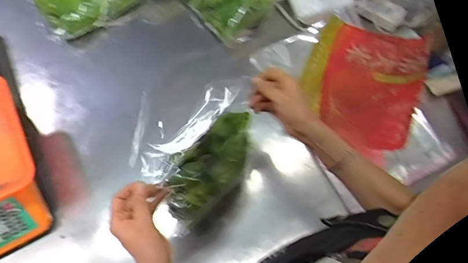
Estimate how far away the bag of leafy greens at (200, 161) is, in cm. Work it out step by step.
Edge pixels: (146, 180), (237, 93)
True size ≈ 18.6 cm
Size in pixels = sqrt((237 - 146)^2 + (180 - 93)^2) = 126 px
Focal length ≈ 380 px
Depth = focal length * true size / size in pixels = 380 * 18.6 / 126 = 56.1 cm
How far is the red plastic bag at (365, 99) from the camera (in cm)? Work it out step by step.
Edge pixels: (418, 38), (381, 165)
True size ≈ 24.8 cm
Size in pixels = sqrt((418 - 381)^2 + (165 - 38)^2) = 132 px
Depth = focal length * true size / size in pixels = 380 * 24.8 / 132 = 71.4 cm
